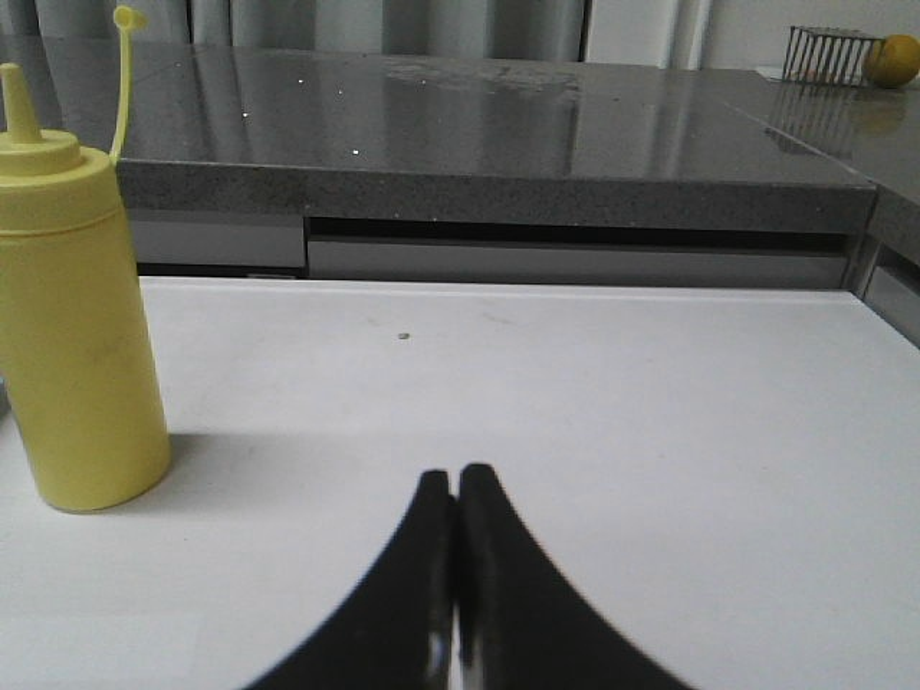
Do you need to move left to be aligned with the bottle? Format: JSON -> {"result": true}
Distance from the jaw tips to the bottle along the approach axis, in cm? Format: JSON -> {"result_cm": 18.4}
